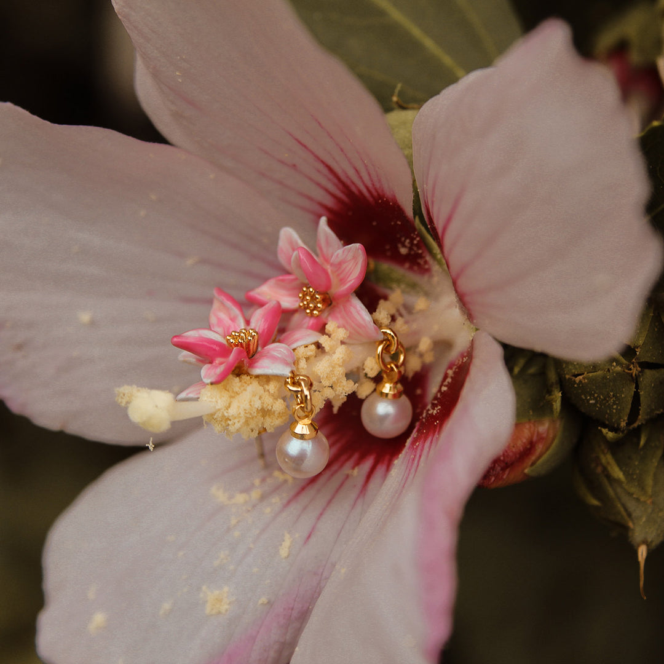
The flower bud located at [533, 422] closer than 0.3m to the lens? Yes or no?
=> yes
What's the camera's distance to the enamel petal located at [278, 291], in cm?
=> 13.8
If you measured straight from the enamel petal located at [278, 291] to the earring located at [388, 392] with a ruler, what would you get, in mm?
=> 18
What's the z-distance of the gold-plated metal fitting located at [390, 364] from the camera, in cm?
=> 13.7
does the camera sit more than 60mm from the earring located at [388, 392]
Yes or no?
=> yes
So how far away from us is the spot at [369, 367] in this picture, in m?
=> 0.137
